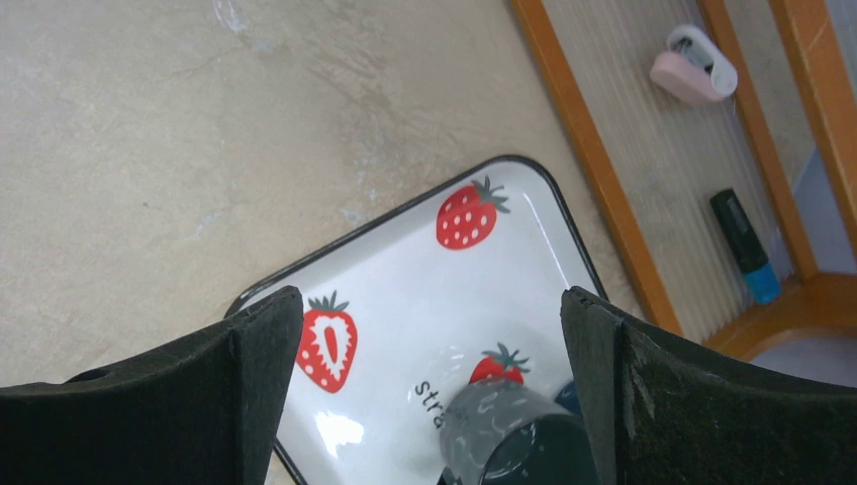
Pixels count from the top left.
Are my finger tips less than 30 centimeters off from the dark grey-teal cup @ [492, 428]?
yes
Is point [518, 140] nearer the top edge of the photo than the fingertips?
yes
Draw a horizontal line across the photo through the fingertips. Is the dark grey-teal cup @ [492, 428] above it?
no
